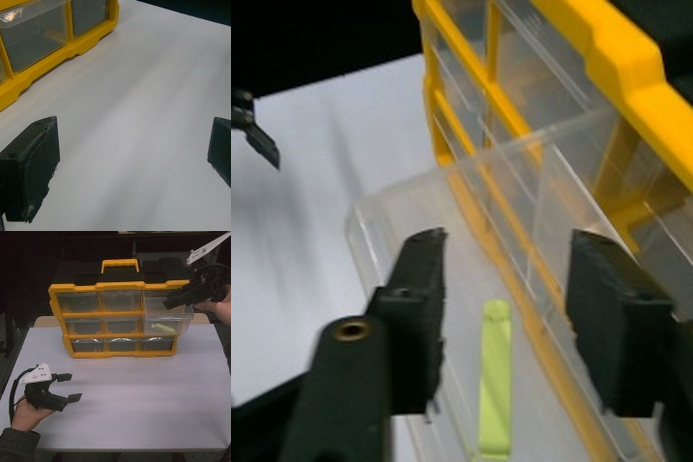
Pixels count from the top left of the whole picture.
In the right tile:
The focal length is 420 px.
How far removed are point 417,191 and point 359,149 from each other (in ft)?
1.421

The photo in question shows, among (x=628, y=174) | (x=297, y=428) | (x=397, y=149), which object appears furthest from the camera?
(x=397, y=149)

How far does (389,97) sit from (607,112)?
0.495m

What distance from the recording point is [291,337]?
421 mm

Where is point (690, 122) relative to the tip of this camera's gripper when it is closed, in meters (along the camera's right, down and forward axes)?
(0.064, -0.042, 0.022)

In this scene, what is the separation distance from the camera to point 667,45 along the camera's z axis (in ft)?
0.468

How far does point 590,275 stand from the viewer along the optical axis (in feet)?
0.285

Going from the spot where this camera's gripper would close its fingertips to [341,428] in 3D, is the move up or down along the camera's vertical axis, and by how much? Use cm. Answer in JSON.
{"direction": "down", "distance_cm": 1.7}

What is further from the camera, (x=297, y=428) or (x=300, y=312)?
(x=300, y=312)

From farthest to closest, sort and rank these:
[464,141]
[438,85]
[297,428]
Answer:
[438,85] > [464,141] > [297,428]

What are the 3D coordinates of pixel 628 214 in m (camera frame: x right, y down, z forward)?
(0.088, -0.009, 0.221)

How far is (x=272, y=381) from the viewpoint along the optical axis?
0.398 meters

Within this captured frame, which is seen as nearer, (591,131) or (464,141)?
(591,131)

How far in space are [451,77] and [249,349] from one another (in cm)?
32.5

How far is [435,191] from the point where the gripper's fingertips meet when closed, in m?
0.045

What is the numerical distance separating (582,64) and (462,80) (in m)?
0.163

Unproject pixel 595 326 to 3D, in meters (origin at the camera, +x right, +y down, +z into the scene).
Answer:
(0.027, 0.019, 0.084)

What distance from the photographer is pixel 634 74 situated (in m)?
0.142

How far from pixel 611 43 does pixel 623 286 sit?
0.107 meters

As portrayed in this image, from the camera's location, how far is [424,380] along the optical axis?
0.252 ft

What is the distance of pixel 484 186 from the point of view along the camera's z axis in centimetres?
15.7

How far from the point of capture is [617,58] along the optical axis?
0.467 feet

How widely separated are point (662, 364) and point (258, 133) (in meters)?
0.391

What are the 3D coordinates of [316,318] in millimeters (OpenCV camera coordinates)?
(-149, 90, 430)

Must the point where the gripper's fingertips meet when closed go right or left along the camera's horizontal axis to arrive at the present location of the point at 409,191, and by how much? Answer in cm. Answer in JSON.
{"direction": "left", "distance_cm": 2.8}

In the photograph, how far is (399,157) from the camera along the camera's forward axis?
1.777ft

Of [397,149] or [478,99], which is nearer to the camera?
[478,99]
